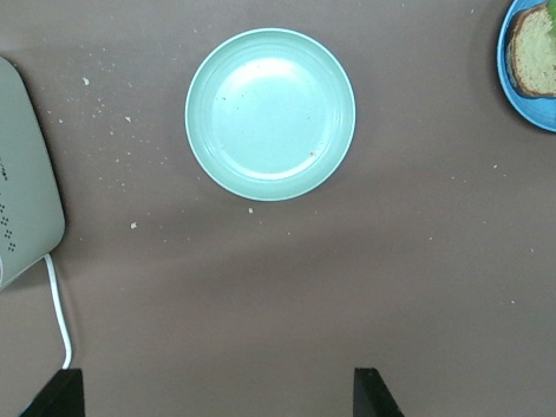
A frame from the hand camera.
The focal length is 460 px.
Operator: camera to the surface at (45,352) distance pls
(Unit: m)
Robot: 0.613 m
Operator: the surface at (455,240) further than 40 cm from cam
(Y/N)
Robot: Y
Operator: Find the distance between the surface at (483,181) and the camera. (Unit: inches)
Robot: 23.3 in
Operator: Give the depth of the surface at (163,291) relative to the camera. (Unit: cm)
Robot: 60.2 cm
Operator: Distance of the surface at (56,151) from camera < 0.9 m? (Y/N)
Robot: Y
